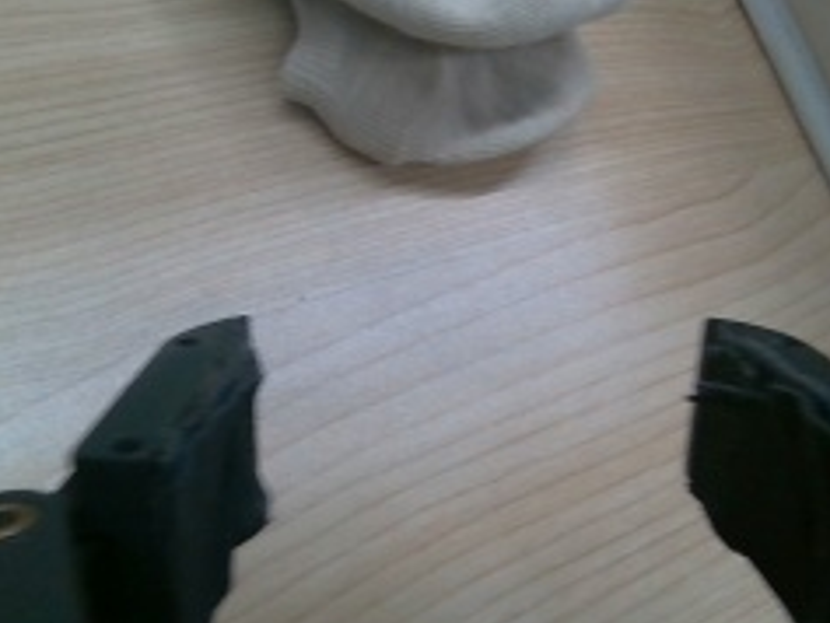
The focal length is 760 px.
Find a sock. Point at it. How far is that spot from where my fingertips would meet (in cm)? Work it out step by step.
Where the fingertips would meet: at (467, 374), depth ≈ 11.2 cm
Sock: at (418, 103), depth ≈ 16.0 cm
Forward = object depth - fingertip depth = 16.0 - 11.2 = 4.8 cm
Right of the fingertips ≈ -0.6 cm
Down from the fingertips ≈ -5.6 cm
Straight-line distance = sqrt(forward^2 + right^2 + down^2) = sqrt(4.8^2 + (-0.6)^2 + (-5.6)^2) = 7.4 cm
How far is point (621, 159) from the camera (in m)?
0.190
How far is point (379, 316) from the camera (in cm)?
16.2
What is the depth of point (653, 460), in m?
0.168
